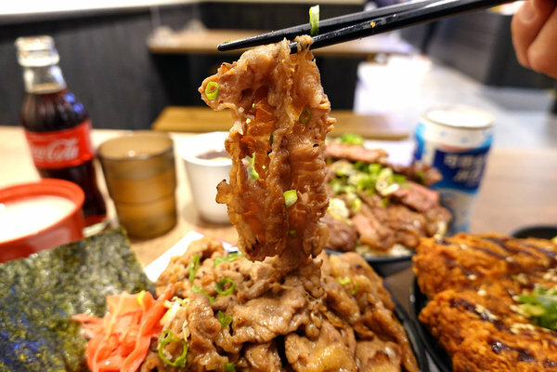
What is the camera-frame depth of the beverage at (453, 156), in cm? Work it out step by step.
Opposite edges: (483, 110), (449, 233)
True size across the line of sight ≈ 12.6 cm
Size in the image = √((483 − 449)² + (233 − 110)²) = 128 px
Focal length ≈ 370 px
Distance from the camera = focal length × true size / size in the image = 370 × 12.6 / 128 = 36.4 cm
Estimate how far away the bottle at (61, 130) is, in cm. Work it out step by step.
Opposite edges: (34, 36), (87, 225)
True size across the line of sight ≈ 19.9 cm
Size in the image = √((87 − 34)² + (225 − 36)²) = 196 px
Distance from the camera = focal length × true size / size in the image = 370 × 19.9 / 196 = 37.6 cm
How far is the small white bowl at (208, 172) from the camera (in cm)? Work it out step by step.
Opposite edges: (202, 133), (215, 224)
True size across the line of sight ≈ 10.2 cm
Size in the image = √((215 − 202)² + (224 − 133)²) = 92 px
Distance from the camera = focal length × true size / size in the image = 370 × 10.2 / 92 = 41.0 cm
